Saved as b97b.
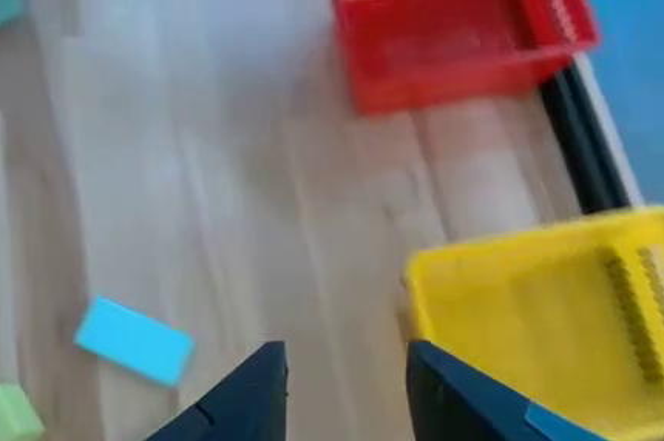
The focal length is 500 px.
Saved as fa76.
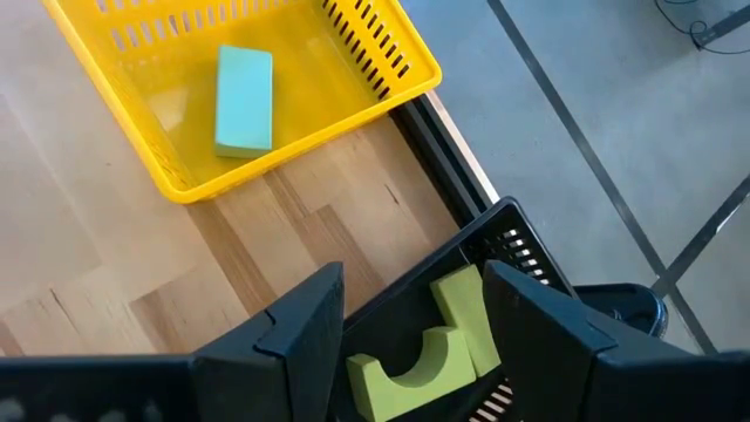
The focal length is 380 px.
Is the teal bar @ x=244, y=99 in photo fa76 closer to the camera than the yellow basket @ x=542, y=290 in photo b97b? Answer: yes
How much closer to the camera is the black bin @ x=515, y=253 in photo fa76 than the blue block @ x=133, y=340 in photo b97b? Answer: 5.1 centimetres
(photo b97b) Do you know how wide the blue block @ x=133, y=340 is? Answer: 3.0 centimetres
